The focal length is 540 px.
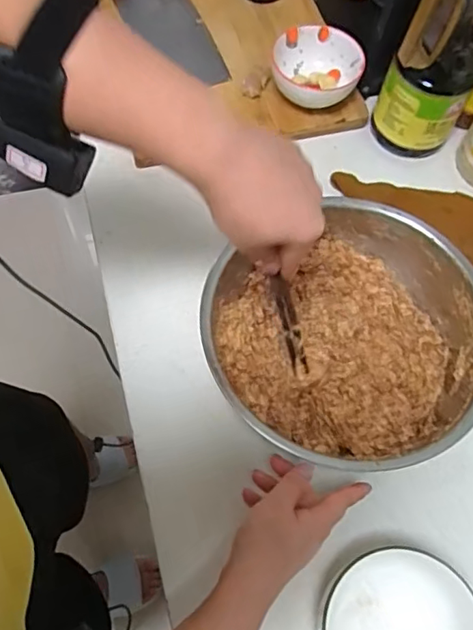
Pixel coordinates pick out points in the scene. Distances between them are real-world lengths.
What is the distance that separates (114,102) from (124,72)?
0.63 inches

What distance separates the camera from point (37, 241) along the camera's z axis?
164.5 centimetres

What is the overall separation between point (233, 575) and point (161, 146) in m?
0.274

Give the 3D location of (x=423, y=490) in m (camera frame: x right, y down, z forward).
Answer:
(0.185, 0.175, 0.532)

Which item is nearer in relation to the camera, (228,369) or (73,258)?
(228,369)

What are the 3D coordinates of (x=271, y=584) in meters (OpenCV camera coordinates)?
(0.023, 0.179, 0.351)

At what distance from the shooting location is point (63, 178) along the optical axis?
0.314 metres

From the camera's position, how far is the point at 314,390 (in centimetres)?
51.3

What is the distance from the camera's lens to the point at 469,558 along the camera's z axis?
0.513m

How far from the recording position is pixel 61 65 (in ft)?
0.836

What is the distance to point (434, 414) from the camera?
0.521 metres

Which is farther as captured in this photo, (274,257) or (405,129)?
(405,129)

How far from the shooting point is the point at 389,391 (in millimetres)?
517

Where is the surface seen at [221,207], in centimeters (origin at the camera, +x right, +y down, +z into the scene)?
(-0.9, -6.2, 31.5)

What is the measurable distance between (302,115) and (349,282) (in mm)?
258

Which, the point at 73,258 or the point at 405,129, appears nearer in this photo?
the point at 405,129

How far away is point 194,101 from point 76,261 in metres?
1.466

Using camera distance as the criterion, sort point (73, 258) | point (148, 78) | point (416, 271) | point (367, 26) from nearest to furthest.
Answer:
point (148, 78), point (416, 271), point (367, 26), point (73, 258)

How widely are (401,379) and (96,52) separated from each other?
0.392 meters

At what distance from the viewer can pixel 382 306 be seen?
1.910 feet

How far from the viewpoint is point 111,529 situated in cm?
115.8

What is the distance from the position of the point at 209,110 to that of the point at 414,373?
0.346 metres

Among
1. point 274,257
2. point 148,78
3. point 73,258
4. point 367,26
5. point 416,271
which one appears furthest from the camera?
point 73,258
